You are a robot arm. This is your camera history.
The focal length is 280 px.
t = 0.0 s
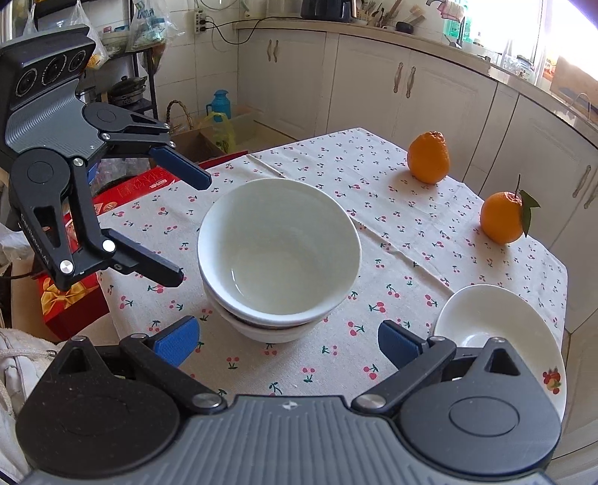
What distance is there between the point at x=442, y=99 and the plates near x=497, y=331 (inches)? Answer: 38.9
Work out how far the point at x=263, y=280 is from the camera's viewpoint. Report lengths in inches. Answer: 8.4
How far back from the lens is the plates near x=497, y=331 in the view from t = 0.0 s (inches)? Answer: 9.1
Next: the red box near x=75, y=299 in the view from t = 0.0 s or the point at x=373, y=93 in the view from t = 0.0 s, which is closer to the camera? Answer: red box near x=75, y=299 in the view from t = 0.0 s
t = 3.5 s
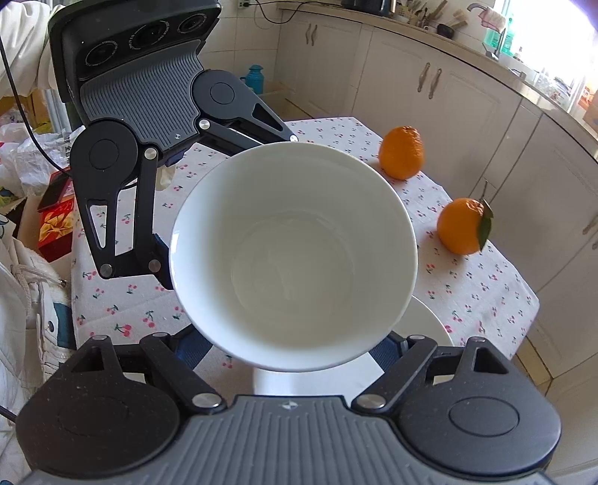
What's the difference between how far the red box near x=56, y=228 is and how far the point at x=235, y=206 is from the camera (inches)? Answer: 12.4
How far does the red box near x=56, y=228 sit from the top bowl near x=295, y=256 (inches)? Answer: 23.5
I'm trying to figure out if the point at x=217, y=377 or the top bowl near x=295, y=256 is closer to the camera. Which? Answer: top bowl near x=295, y=256
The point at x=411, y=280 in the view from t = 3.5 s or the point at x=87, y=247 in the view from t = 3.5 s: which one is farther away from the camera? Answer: point at x=87, y=247 in the view from t = 3.5 s
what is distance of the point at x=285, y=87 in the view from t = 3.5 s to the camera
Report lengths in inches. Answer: 67.2
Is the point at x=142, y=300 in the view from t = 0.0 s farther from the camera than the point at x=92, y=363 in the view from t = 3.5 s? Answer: Yes.
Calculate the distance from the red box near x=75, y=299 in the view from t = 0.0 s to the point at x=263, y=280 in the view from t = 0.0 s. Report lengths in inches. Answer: 15.5
